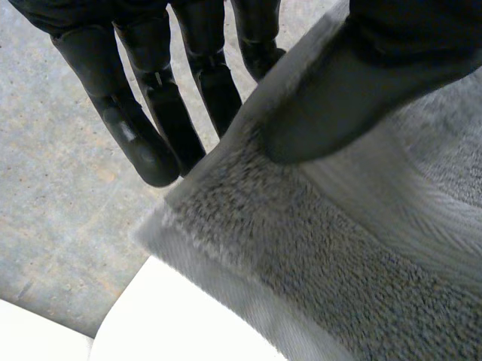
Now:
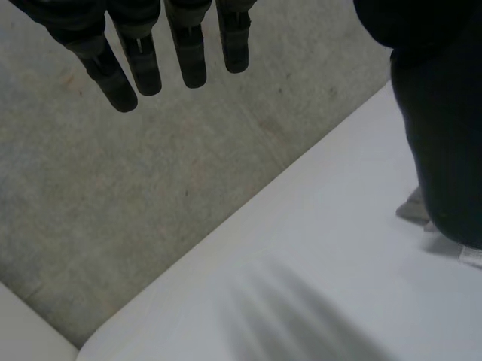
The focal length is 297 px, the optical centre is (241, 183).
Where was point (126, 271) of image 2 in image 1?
[121, 246]
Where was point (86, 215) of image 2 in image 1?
[56, 193]
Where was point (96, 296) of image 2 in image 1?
[95, 279]
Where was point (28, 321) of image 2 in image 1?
[25, 322]
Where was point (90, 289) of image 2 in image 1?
[87, 273]
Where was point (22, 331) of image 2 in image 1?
[19, 334]
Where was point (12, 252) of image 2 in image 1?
out of view
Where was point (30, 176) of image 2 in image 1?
out of view
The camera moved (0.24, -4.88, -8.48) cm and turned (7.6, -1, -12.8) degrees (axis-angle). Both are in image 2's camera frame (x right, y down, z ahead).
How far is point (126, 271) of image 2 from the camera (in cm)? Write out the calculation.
Same point in image 1: (121, 246)
Lens distortion: small
With the camera's turn undone = (121, 246) rotated by (-7.6, 1, 12.8) degrees = (108, 259)
Disparity in x = 108 - 126 = -18 px
Pixels from centre = 108 - 241 = -133 px
Depth = (focal length * move right - pixels from centre * move ahead) / disparity = (297 * 0.24 - (-133) * (-8.48)) / (-18) = (71.28 - 1127.84) / (-18) = -1056.56 / (-18) = 58.7 cm
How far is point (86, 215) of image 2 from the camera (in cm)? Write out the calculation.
Same point in image 1: (56, 193)
Lens distortion: small
With the camera's turn undone = (56, 193) rotated by (-7.6, 1, 12.8) degrees = (60, 191)
Disparity in x = 60 - 86 = -26 px
Pixels from centre = 60 - 241 = -181 px
Depth = (focal length * move right - pixels from centre * move ahead) / disparity = (297 * 0.24 - (-181) * (-8.48)) / (-26) = (71.28 - 1534.88) / (-26) = -1463.6 / (-26) = 56.3 cm
